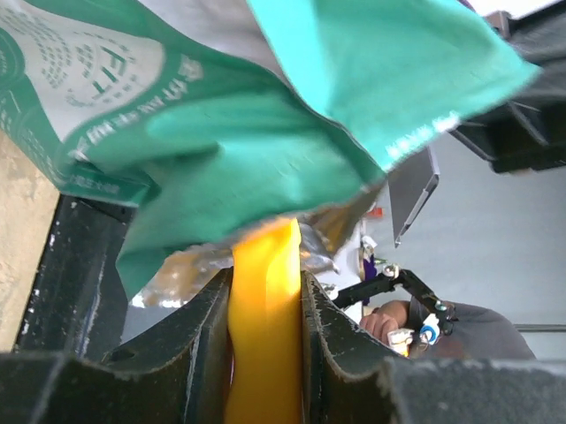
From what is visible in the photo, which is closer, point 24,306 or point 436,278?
point 24,306

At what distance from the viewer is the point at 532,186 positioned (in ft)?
9.538

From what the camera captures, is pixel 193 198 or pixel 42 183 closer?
pixel 193 198

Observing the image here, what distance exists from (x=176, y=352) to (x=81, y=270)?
1.027 ft

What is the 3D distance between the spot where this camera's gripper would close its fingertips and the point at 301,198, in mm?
46

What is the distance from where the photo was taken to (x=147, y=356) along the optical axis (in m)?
0.071

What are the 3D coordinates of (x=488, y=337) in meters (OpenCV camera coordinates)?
(0.552, 0.338, 1.000)

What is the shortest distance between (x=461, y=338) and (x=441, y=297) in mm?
1953

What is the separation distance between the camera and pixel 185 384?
66 millimetres

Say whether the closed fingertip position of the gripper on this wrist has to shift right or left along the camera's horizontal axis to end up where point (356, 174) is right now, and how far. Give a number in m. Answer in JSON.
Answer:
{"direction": "right", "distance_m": 0.028}

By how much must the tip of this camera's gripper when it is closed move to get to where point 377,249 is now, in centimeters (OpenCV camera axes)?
(76.2, 27.6, 288.3)

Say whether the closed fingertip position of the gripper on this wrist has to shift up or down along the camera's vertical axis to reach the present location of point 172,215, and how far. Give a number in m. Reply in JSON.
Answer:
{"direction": "up", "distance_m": 0.025}

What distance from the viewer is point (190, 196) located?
0.384 ft

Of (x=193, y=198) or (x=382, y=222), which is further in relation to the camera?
(x=382, y=222)

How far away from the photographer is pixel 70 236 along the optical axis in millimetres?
333

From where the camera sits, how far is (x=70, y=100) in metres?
0.134

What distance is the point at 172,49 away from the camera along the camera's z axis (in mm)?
122

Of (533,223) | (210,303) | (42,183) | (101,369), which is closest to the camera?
(101,369)

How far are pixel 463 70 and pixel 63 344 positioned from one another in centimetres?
34.9

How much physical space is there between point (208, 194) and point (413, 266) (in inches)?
119.49

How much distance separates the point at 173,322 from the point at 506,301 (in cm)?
311.3

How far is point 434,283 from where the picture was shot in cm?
284.5

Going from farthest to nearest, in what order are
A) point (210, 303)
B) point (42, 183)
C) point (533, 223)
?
1. point (533, 223)
2. point (42, 183)
3. point (210, 303)

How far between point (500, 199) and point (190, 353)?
10.978ft

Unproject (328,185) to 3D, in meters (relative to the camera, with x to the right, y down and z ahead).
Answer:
(0.014, -0.008, 0.114)

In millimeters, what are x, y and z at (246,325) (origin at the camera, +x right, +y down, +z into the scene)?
(-11, 33, 110)

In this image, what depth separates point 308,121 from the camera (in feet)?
0.377
